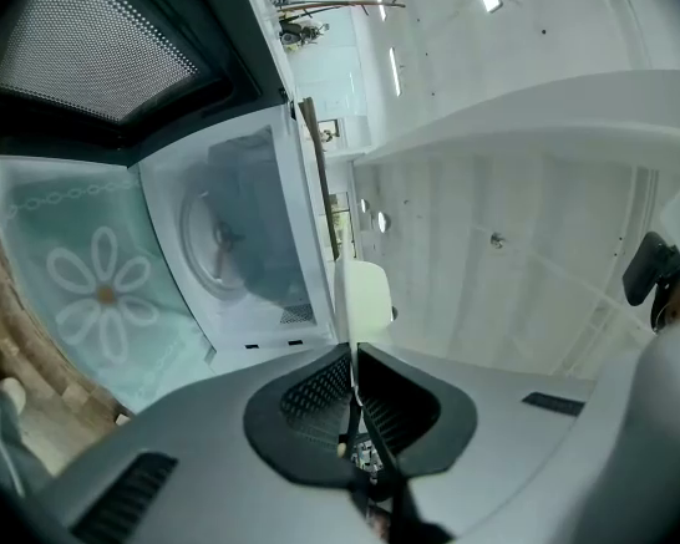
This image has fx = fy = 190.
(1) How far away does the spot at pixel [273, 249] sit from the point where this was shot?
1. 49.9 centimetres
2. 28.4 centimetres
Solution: 1
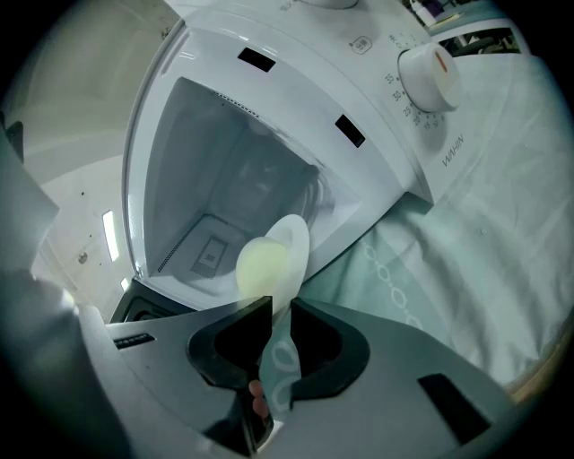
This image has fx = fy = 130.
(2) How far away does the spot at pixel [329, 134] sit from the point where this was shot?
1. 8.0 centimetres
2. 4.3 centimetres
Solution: 1
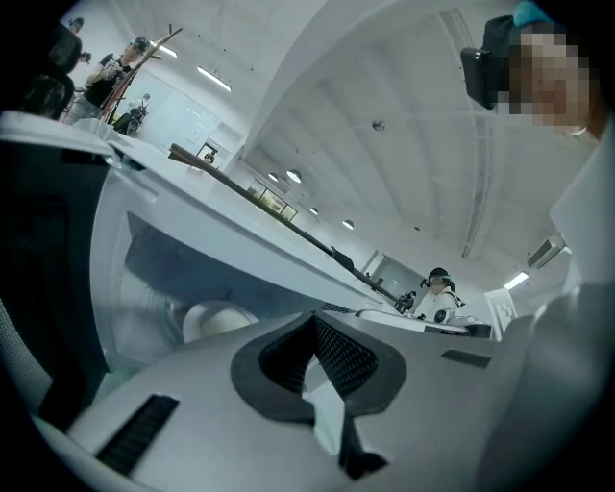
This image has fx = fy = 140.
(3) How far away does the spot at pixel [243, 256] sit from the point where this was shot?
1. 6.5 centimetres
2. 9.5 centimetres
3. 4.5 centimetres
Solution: 2
